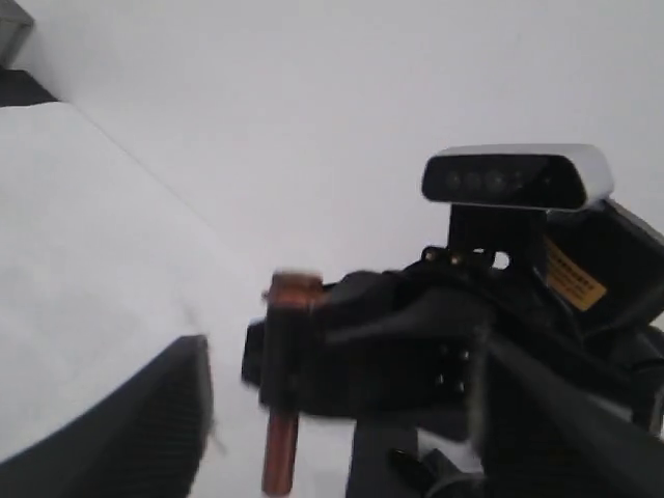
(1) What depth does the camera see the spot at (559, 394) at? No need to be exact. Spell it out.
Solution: Nine centimetres.
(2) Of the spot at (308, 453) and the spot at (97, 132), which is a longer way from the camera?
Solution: The spot at (97, 132).
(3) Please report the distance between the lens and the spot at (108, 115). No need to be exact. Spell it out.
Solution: Sixty-nine centimetres.
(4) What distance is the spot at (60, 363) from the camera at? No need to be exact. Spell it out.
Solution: Forty-two centimetres.
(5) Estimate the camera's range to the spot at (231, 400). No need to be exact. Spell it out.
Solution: Fifty-three centimetres.
